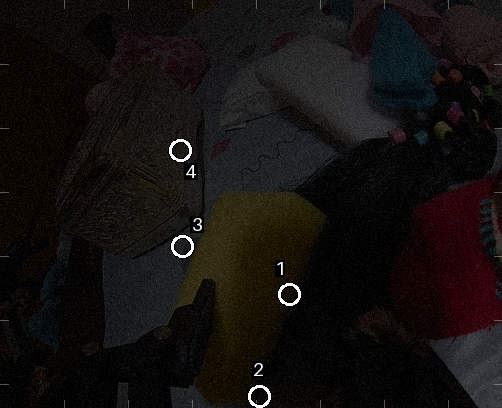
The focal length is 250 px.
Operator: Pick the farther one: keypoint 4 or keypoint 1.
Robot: Keypoint 4.
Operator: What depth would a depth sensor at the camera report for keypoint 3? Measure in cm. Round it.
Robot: Roughly 20 cm.
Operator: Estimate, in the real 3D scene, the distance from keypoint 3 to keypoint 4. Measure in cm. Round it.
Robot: Roughly 8 cm.
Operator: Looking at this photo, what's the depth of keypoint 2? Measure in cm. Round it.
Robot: Roughly 10 cm.
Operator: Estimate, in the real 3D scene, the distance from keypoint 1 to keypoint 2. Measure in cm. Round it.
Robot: Roughly 7 cm.
